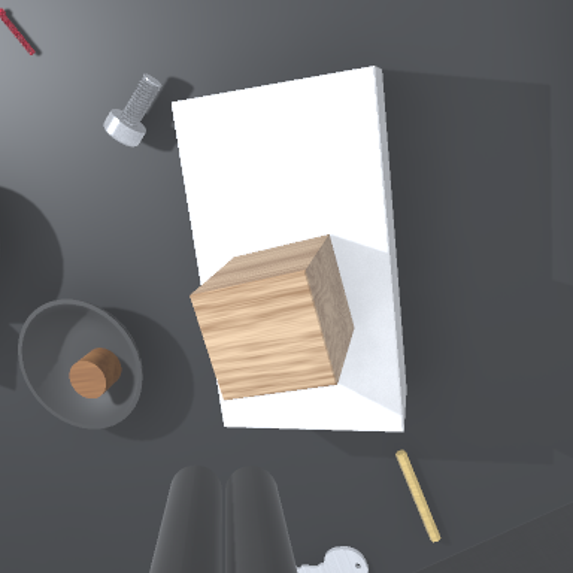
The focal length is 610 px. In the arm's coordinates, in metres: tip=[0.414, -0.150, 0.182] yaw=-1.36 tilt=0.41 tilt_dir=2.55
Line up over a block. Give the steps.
Block: at (276, 320)
Spot straight below the gripper: (304, 335)
Offset right in the image ~ -0.011 m
Offset up in the image ~ 0.004 m
Image right, in the arm's axes = (cos(yaw), sin(yaw)) = (cos(-1.36), sin(-1.36)) = (0.209, -0.978)
Image up, in the arm's axes = (-sin(yaw), cos(yaw)) = (0.978, 0.209)
Move = offset right * image right + offset up * image up = -0.011 * (0.209, -0.978) + 0.004 * (0.978, 0.209) = (0.002, 0.012) m
Goal = tip + move = (0.414, -0.150) + (0.002, 0.012) = (0.416, -0.138) m
Distance to move = sqrt(0.002**2 + 0.012**2) = 0.012 m
Lined up before the move (within 0.02 m)? 0.012 < 0.02, so yes
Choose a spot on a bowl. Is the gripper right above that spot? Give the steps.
Bowl: at (69, 342)
Spot straight below the gripper: (304, 335)
Offset right in the image ~ -0.179 m
Offset up in the image ~ -0.073 m
Image right, in the arm's axes = (cos(yaw), sin(yaw)) = (cos(-1.36), sin(-1.36)) = (0.209, -0.978)
Image up, in the arm's axes = (-sin(yaw), cos(yaw)) = (0.978, 0.209)
Move = offset right * image right + offset up * image up = -0.179 * (0.209, -0.978) + (-0.073) * (0.978, 0.209) = (-0.109, 0.160) m
Goal = tip + move = (0.414, -0.150) + (-0.109, 0.160) = (0.305, 0.010) m
Distance to move = sqrt((-0.109)**2 + 0.160**2) = 0.194 m
Lined up (within 0.02 m)? 0.194 >= 0.02, so no
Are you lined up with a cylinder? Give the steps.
Cylinder: at (96, 373)
Spot straight below the gripper: (304, 335)
Offset right in the image ~ -0.146 m
Offset up in the image ~ -0.081 m
Image right, in the arm's axes = (cos(yaw), sin(yaw)) = (cos(-1.36), sin(-1.36)) = (0.209, -0.978)
Image up, in the arm's axes = (-sin(yaw), cos(yaw)) = (0.978, 0.209)
Move = offset right * image right + offset up * image up = -0.146 * (0.209, -0.978) + (-0.081) * (0.978, 0.209) = (-0.110, 0.126) m
Goal = tip + move = (0.414, -0.150) + (-0.110, 0.126) = (0.304, -0.024) m
Distance to move = sqrt((-0.110)**2 + 0.126**2) = 0.167 m
Lined up (within 0.02 m)? 0.167 >= 0.02, so no
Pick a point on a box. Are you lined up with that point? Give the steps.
Box: at (296, 193)
Spot straight below the gripper: (304, 335)
Offset right in the image ~ -0.018 m
Offset up in the image ~ 0.045 m
Image right, in the arm's axes = (cos(yaw), sin(yaw)) = (cos(-1.36), sin(-1.36)) = (0.209, -0.978)
Image up, in the arm's axes = (-sin(yaw), cos(yaw)) = (0.978, 0.209)
Move = offset right * image right + offset up * image up = -0.018 * (0.209, -0.978) + 0.045 * (0.978, 0.209) = (0.040, 0.027) m
Goal = tip + move = (0.414, -0.150) + (0.040, 0.027) = (0.454, -0.123) m
Distance to move = sqrt(0.040**2 + 0.027**2) = 0.048 m
Lined up (within 0.02 m)? 0.048 >= 0.02, so no
